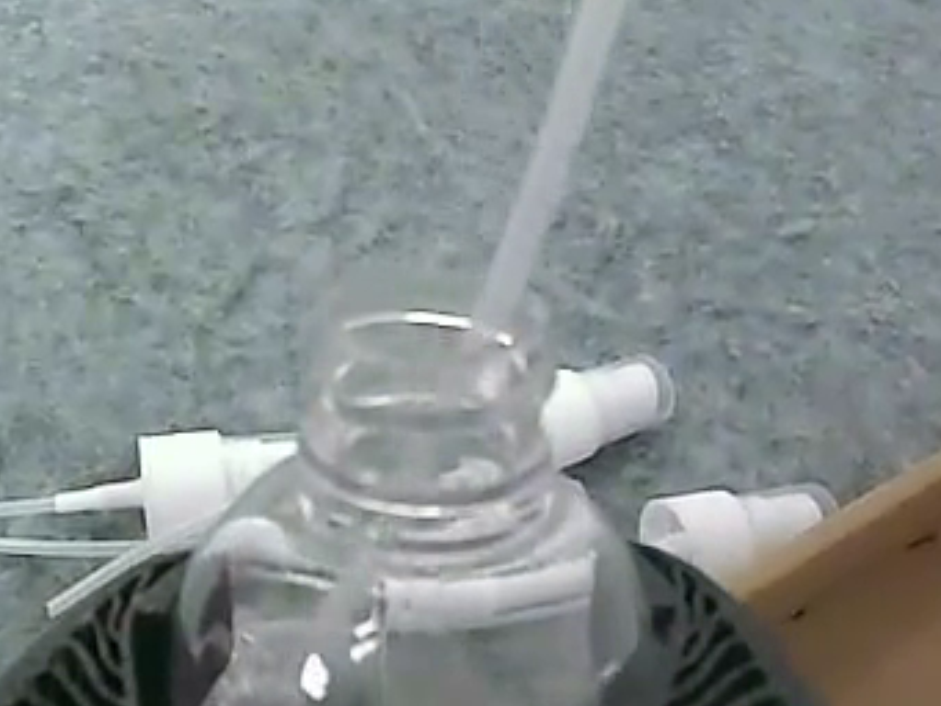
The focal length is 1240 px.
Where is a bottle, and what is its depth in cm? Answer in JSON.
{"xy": [412, 619], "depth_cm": 10.8}
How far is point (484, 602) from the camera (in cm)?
10.9
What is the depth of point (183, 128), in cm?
31.7
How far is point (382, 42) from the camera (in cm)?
34.7
